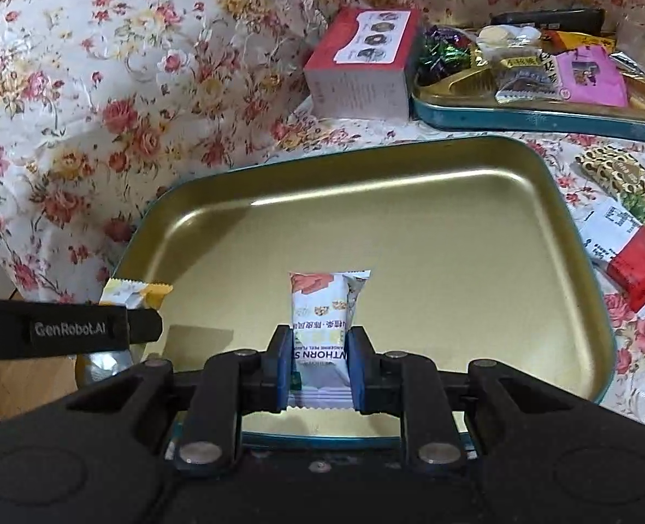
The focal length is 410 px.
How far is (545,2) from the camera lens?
0.36 meters

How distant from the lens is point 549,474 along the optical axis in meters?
0.05

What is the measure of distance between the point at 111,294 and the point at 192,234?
12.4cm

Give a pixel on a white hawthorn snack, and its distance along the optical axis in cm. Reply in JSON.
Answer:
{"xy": [325, 309], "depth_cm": 14.7}

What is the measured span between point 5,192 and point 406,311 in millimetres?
285

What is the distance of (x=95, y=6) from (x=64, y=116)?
109mm

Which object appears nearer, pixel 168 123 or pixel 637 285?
pixel 637 285

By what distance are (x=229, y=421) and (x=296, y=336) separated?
7.5cm

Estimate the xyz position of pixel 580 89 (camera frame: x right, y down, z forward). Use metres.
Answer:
(0.229, -0.148, 0.283)

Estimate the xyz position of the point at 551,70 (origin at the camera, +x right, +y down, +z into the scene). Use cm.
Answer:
(20.8, -17.0, 29.6)

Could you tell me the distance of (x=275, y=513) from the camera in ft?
0.15

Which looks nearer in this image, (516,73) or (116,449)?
(116,449)

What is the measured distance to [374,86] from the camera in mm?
351

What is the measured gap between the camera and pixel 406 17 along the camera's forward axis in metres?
0.38

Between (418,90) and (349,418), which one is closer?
(349,418)

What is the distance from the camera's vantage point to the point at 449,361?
0.21 metres

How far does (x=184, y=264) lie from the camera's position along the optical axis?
1.033ft

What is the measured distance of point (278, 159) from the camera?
38.0 cm
